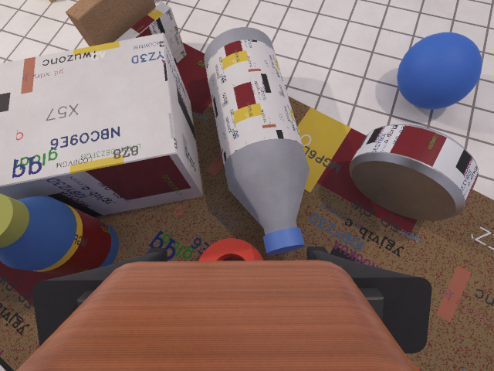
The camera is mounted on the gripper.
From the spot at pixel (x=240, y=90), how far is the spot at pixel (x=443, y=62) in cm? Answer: about 17.0 cm
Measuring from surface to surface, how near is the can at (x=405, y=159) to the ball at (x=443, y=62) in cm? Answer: about 6.4 cm
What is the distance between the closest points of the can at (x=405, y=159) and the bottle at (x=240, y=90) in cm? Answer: about 3.3 cm
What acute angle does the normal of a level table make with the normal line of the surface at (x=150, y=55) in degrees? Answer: about 0 degrees
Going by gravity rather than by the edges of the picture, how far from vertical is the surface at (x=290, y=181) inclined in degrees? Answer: about 49 degrees
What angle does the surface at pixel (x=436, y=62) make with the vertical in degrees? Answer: about 53 degrees
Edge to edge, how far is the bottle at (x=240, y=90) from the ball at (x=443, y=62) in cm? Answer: about 10.8 cm
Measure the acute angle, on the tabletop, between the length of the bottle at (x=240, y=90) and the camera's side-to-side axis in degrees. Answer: about 79 degrees
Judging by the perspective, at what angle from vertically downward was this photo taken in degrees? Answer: about 21 degrees
